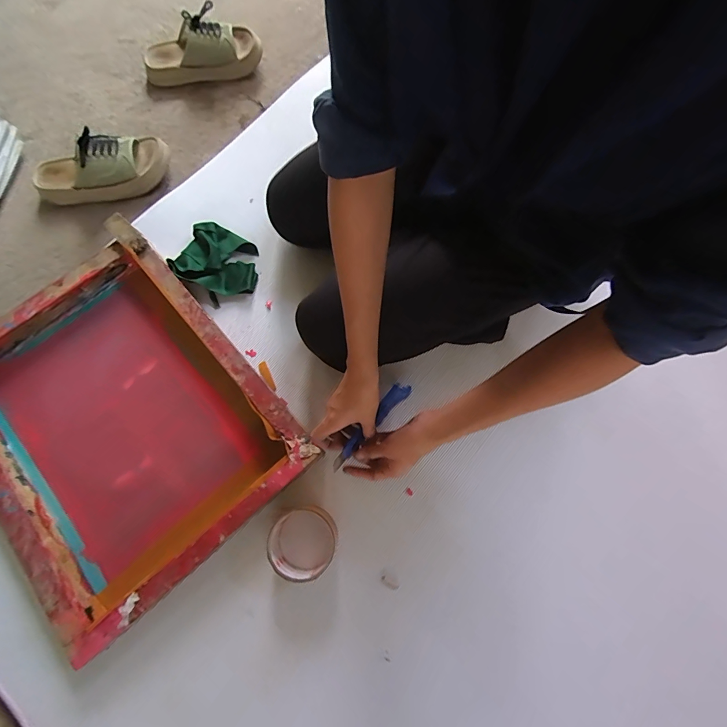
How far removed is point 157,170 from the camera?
2.259 feet

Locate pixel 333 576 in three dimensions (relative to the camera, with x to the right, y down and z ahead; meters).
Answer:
(-0.040, 0.289, 0.495)

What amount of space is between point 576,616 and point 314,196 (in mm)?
1107

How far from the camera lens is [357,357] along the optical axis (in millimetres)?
404

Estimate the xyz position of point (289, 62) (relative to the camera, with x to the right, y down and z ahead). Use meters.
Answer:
(-0.159, -0.642, 0.779)

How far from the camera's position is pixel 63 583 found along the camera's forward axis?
0.447m

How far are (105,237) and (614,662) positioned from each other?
4.437 ft

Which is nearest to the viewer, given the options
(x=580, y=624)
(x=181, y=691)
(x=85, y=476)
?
(x=181, y=691)

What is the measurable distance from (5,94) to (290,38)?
2.038 feet

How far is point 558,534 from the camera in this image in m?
1.018

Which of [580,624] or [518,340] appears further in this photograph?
[580,624]

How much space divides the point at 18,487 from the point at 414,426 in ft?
1.764

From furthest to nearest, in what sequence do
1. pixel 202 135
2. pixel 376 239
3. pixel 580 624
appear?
pixel 580 624 → pixel 202 135 → pixel 376 239

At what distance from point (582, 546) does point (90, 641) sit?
1077mm

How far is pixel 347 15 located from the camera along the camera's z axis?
2.816ft

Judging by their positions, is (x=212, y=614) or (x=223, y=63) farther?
(x=223, y=63)

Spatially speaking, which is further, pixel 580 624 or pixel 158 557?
pixel 580 624

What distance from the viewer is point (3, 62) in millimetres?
817

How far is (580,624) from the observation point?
0.878 m

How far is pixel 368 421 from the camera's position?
433 mm

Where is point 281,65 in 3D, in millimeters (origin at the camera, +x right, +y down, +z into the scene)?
(-174, -632, 774)

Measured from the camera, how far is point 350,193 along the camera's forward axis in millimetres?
339

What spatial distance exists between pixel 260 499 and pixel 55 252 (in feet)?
2.000
